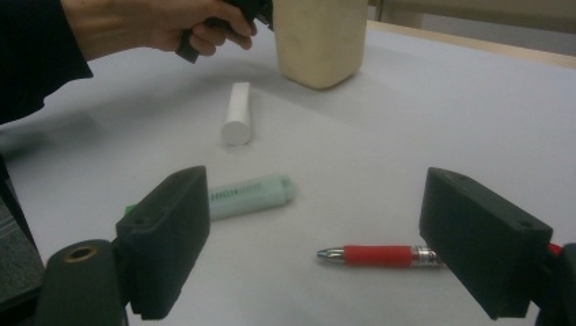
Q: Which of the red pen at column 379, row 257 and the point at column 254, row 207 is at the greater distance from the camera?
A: Given the red pen at column 379, row 257 and the point at column 254, row 207, the farther one from the lens is the point at column 254, row 207.
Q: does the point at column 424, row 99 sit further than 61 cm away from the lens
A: no
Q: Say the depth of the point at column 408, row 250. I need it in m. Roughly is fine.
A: The point at column 408, row 250 lies at roughly 0.17 m from the camera.
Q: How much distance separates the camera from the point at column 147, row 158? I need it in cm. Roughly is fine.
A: The z-distance from the camera to the point at column 147, row 158 is 27 cm.
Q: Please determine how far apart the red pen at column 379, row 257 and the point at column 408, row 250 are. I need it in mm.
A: As the crow flies, the red pen at column 379, row 257 to the point at column 408, row 250 is 17 mm.
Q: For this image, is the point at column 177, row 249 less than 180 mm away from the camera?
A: yes
